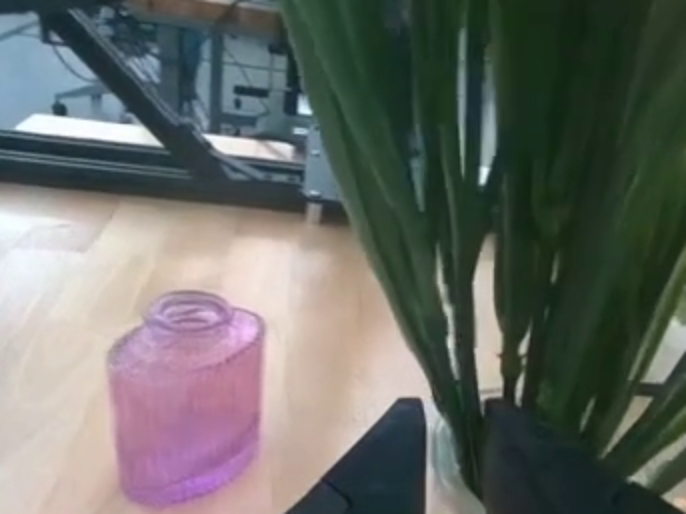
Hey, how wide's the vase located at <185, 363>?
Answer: approximately 6.1 cm
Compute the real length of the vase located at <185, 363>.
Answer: approximately 8.7 cm
